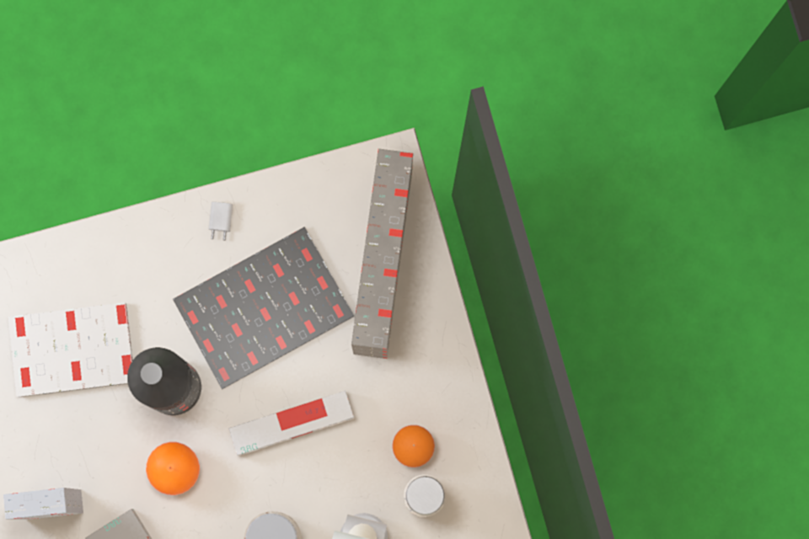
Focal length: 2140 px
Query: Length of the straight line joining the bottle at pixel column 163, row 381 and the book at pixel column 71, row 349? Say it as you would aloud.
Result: Thirty-two centimetres
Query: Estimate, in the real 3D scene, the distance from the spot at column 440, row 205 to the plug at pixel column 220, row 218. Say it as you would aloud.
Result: One hundred two centimetres
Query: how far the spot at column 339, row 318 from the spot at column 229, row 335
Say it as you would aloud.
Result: Seventeen centimetres
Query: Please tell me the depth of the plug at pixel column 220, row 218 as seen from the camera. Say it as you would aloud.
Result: Three hundred thirty-five centimetres
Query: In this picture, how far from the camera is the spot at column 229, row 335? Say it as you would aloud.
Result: Three hundred thirty-four centimetres
